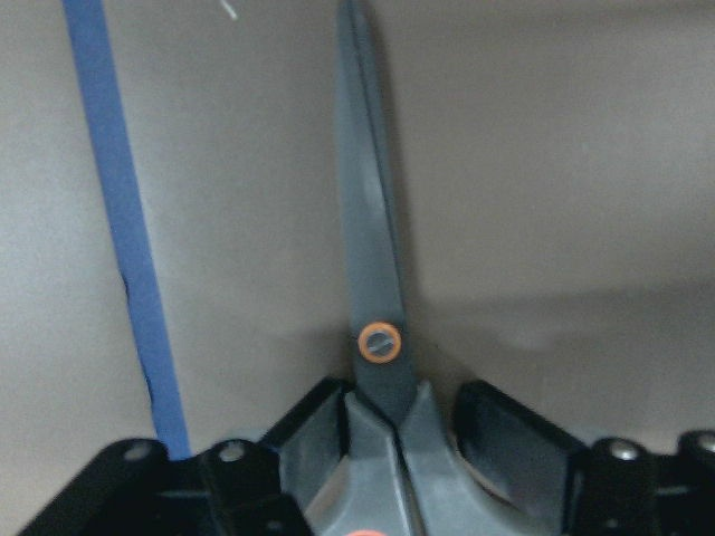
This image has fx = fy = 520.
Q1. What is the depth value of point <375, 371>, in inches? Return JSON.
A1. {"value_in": 5.4}

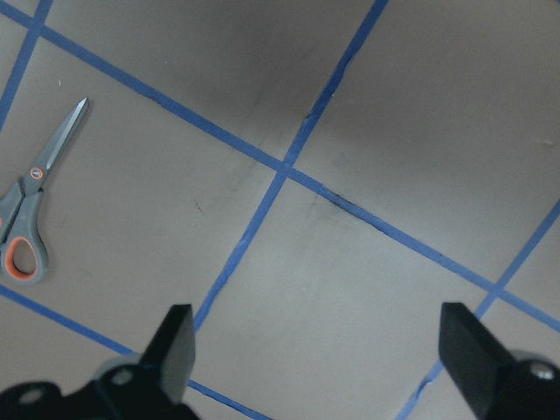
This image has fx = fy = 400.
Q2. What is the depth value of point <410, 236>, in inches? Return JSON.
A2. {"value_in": 14.6}

